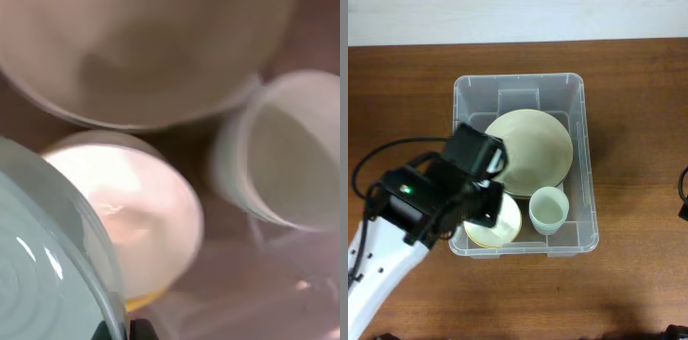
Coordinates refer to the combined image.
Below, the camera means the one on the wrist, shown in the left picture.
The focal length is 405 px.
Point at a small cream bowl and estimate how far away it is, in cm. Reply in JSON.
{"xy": [141, 216], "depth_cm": 27.1}
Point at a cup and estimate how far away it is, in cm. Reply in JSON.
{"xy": [308, 149], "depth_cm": 25.5}
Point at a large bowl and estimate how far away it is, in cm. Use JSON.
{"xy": [128, 36], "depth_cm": 29.8}
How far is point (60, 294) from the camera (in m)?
0.121
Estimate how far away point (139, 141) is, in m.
0.253
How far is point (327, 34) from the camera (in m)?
0.328
